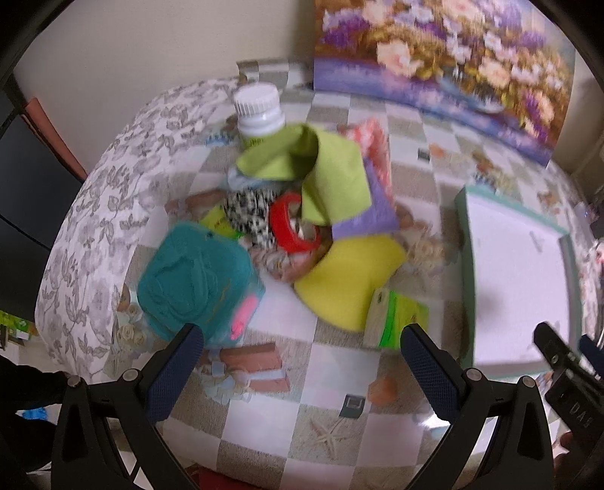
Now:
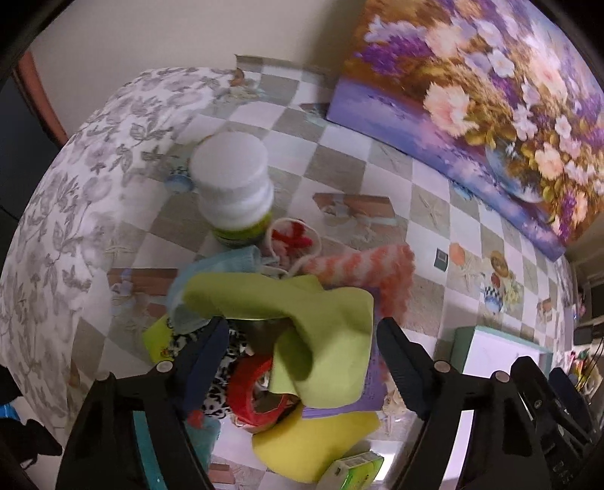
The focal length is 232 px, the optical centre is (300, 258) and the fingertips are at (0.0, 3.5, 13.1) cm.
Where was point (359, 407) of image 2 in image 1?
[379, 225]
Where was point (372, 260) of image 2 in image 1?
[355, 131]
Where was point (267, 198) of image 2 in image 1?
[282, 116]
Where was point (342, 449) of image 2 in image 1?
[381, 281]
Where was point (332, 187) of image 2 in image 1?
[327, 123]
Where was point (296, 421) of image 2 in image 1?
[331, 247]
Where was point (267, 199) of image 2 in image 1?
[282, 117]
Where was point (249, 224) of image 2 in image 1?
[273, 132]
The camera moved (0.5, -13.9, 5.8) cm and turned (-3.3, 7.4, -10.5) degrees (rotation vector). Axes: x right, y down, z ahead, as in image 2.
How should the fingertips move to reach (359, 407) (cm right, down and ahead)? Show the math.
Match in image 1: (379, 225)
Lens distortion: too large to triangulate
Estimated depth ≈ 14.0 cm
Right of the camera ≈ 4.3 cm
Down from the camera ≈ 10.8 cm
From the fingertips = (right, down, depth) − fingertips = (4.3, 10.8, 14.0) − (0.0, 3.5, 13.1) = (4.3, 7.3, 0.9) cm
Is that point where the fingertips would close? no
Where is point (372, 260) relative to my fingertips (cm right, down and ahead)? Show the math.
Match in image 1: (355, 131)
Lens distortion: too large to triangulate
Estimated depth ≈ 15.4 cm
Right of the camera = (x − centre x) × depth / focal length = (372 − 300) × 15.4 / 232 = 4.8 cm
Down from the camera = (y − centre y) × depth / focal length = (260 − 258) × 15.4 / 232 = 0.1 cm
From the fingertips = (right, down, depth) − fingertips = (4.8, 0.1, 15.4) − (0.0, 3.5, 13.1) = (4.8, -3.4, 2.3) cm
Is that point where the fingertips would close? no
